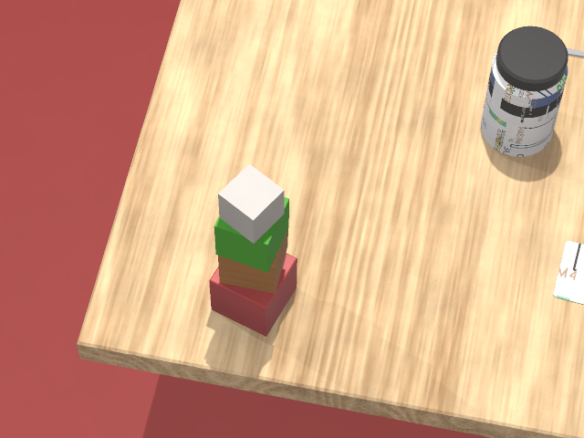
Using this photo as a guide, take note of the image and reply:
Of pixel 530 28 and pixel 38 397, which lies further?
pixel 38 397

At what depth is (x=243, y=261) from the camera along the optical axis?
124.8 centimetres

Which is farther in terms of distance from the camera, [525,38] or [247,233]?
[525,38]

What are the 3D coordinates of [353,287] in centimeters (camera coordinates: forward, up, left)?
(134.8, -5.5, -4.9)

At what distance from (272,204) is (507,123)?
266 millimetres

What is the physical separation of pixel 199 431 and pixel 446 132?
76.1cm

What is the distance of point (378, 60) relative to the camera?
1462mm

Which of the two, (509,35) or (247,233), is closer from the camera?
(247,233)

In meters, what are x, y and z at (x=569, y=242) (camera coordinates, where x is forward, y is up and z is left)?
(1.370, -0.019, -0.226)

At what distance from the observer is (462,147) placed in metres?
1.417

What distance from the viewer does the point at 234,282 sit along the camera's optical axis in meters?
1.286

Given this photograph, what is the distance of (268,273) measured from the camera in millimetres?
1261

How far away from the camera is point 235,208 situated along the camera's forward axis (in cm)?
119.0

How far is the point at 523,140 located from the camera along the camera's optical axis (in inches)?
54.46

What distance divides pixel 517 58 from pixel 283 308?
0.888ft

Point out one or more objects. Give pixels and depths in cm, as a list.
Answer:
- cube [251,203]: 119.0 cm

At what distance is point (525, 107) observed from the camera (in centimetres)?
134.3

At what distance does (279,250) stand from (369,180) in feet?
0.553
